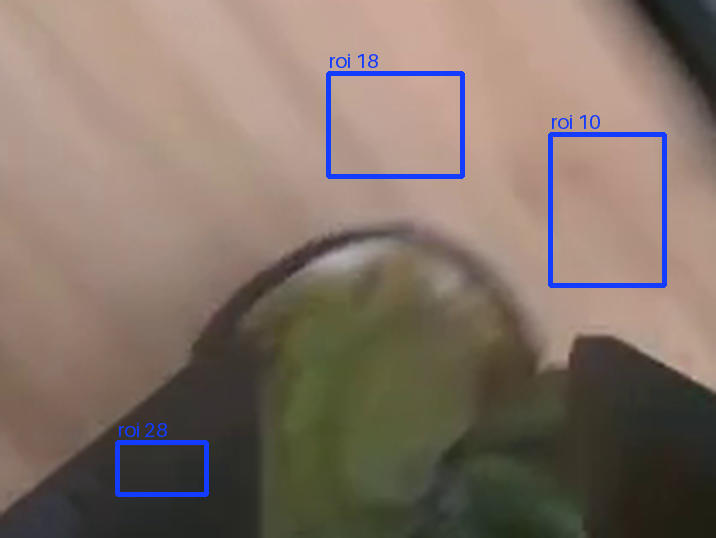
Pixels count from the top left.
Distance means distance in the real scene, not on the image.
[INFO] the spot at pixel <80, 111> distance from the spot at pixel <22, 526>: 25.5cm.
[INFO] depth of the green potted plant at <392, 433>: 26.0cm.
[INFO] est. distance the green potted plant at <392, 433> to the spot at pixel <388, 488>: 1.2cm.
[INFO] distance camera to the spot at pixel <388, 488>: 25.7cm.
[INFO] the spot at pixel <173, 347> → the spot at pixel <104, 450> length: 24.3cm.
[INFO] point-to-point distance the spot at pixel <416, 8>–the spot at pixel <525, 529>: 18.4cm.
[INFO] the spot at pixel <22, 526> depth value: 6.8cm.
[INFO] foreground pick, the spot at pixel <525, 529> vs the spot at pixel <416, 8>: The spot at pixel <525, 529>.
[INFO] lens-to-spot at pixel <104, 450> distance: 7.8cm.
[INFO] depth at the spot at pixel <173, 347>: 31.8cm.
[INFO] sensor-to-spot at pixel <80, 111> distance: 30.9cm.
